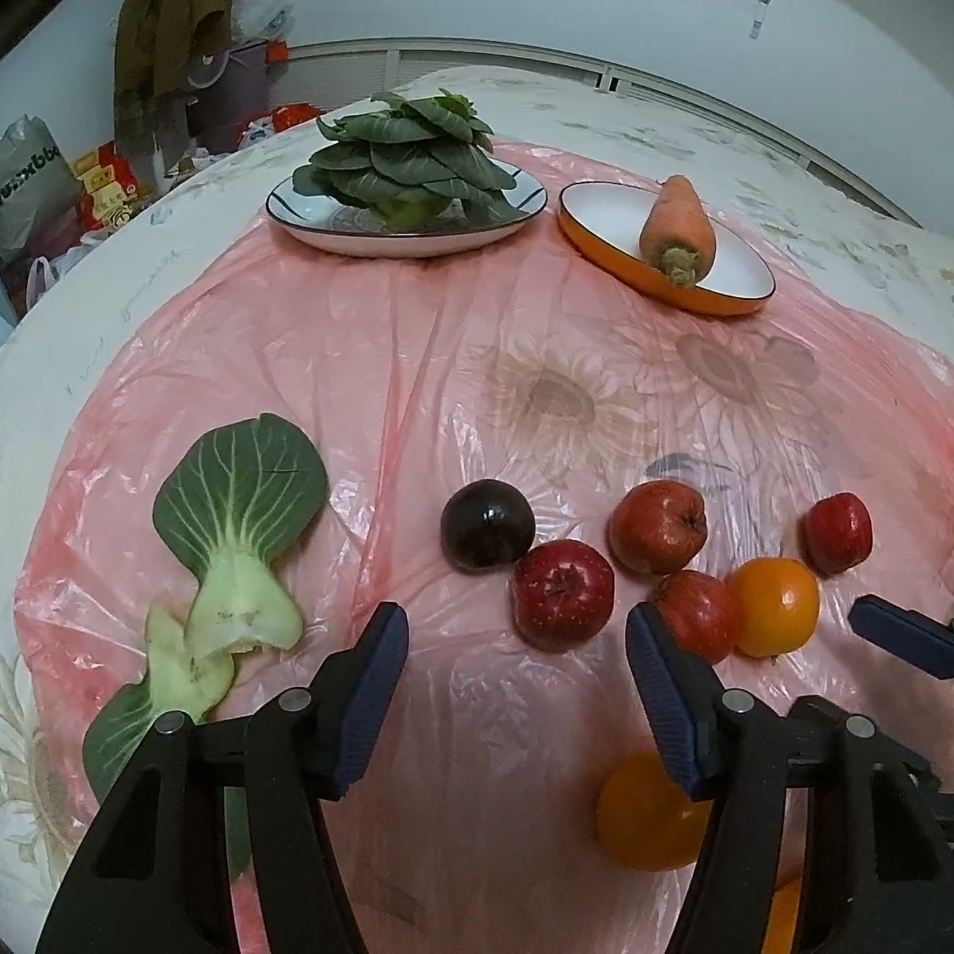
To shift the view from the red fruit at (839, 531) toward the red apple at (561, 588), should the camera pan right or left?
Answer: left
Which edge should a side-to-side scan start from, right or left, if the red fruit at (839, 531) is meant to come after the red apple?
Answer: left
